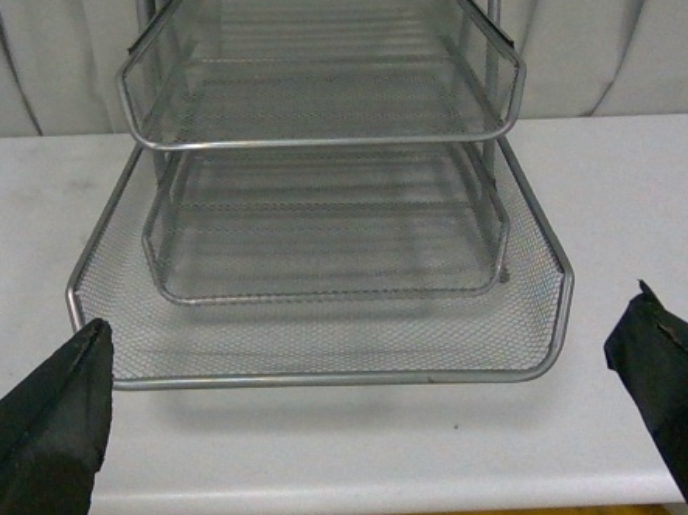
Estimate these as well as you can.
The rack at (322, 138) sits 27 cm from the gripper's fingertips.
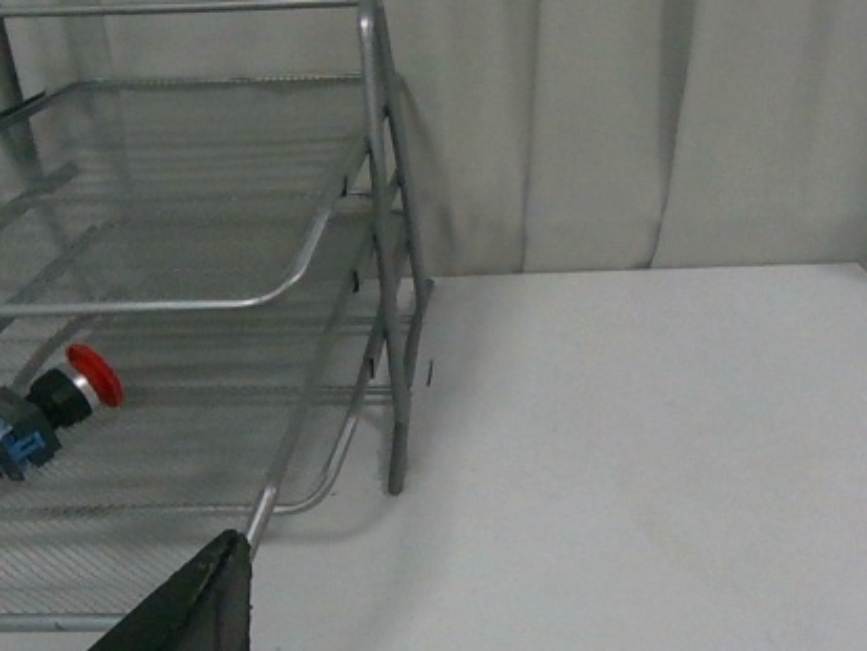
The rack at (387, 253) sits 41 cm from the gripper's fingertips.
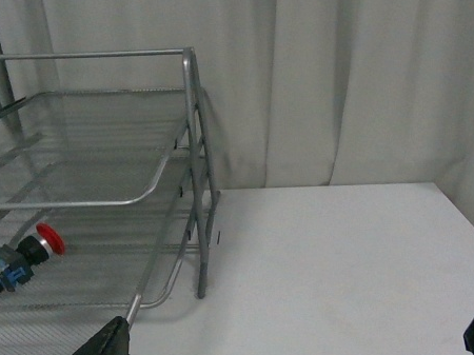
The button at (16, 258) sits 36 cm from the gripper's fingertips.
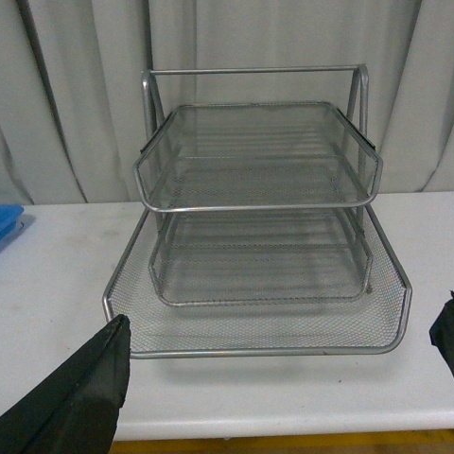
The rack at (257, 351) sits 22 cm from the gripper's fingertips.
